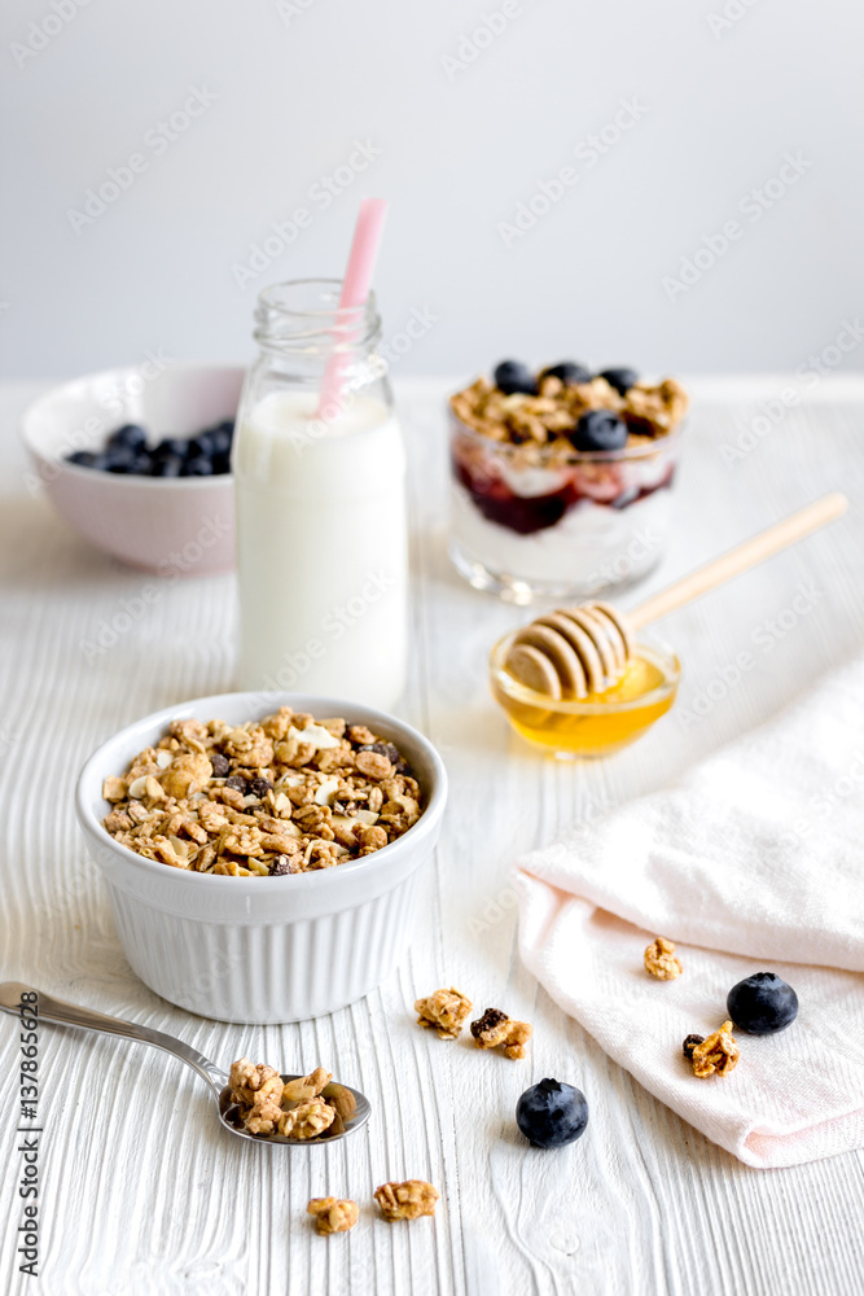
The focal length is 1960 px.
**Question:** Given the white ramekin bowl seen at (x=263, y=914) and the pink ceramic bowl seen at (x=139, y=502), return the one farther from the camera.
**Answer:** the pink ceramic bowl

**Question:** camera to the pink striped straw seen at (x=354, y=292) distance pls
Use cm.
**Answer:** 61 centimetres

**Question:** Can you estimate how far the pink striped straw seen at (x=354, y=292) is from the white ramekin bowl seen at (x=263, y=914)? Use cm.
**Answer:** 21 centimetres

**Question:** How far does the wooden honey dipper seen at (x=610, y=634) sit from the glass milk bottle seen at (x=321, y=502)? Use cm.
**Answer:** 11 centimetres

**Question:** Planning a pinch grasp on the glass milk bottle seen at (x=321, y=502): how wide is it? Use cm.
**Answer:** 5 centimetres

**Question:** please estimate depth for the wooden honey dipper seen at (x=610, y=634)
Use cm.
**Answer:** 66 centimetres

